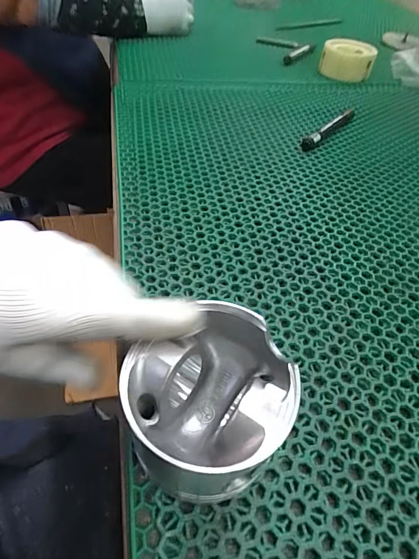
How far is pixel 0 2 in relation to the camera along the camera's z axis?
58.0cm

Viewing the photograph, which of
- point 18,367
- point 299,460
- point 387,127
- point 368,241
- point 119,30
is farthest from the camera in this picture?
point 119,30

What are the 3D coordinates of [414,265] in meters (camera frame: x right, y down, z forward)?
(0.198, -0.013, 0.340)

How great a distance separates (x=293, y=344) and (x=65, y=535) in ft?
0.930

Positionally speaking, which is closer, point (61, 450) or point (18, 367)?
point (18, 367)

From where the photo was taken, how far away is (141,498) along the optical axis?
0.670 feet

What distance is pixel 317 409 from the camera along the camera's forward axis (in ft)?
0.800

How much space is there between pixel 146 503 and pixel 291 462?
9.1 cm

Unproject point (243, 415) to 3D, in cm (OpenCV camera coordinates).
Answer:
(1.6, 6.5, 16.9)

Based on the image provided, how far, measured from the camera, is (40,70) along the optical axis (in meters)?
0.698

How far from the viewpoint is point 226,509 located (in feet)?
0.664

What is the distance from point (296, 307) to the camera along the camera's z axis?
11.79 inches

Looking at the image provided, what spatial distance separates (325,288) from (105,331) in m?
0.207

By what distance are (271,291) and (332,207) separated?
0.493 ft

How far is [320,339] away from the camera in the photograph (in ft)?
0.920

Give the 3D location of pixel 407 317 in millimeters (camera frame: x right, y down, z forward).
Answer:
(168, 32, 299)

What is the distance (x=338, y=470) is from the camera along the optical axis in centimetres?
21.9

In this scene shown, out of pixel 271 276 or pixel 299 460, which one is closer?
pixel 299 460

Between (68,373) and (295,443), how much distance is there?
148 mm

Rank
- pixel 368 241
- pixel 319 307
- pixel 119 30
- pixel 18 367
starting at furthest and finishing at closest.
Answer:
pixel 119 30 → pixel 368 241 → pixel 319 307 → pixel 18 367

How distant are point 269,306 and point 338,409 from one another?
0.095 meters

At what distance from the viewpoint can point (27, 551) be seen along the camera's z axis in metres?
0.315

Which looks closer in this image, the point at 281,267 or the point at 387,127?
the point at 281,267
